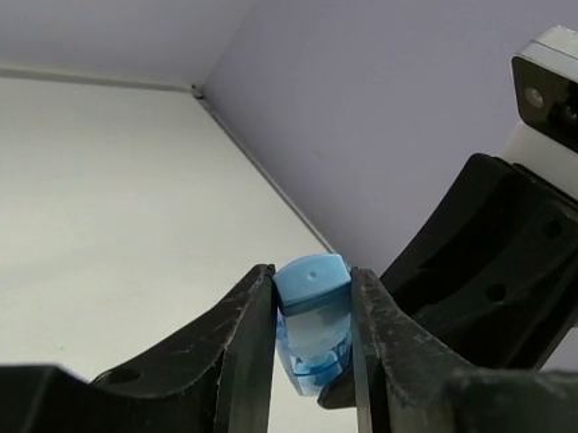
The range from the camera to the spot at pixel (276,294) is 13.8 cm.
From the viewpoint of this photo, the spot at pixel (173,337) is 9.6 cm away.
The spot at pixel (105,363) sits 44.2 cm from the camera.
The 3D distance between the spot at pixel (522,232) and the spot at pixel (276,294) comes to 11.6 cm.
The distance from the camera to the spot at pixel (225,95) is 93.8 cm.
The spot at pixel (179,235) has a depth from the camera of 61.2 cm.
Going straight from the spot at pixel (179,235) to the spot at pixel (225,95) covers 40.2 cm.
Looking at the spot at pixel (522,232) and the spot at pixel (369,115), the camera sits closer to the spot at pixel (522,232).
